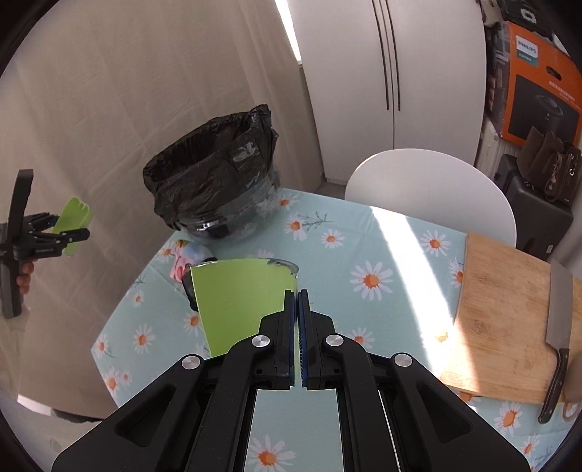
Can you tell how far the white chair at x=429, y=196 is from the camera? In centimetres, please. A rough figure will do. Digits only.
38
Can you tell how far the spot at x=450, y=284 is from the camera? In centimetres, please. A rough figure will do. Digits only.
26
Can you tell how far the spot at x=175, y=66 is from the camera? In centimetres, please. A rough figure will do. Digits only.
49
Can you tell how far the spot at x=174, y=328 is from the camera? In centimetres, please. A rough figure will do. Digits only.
33
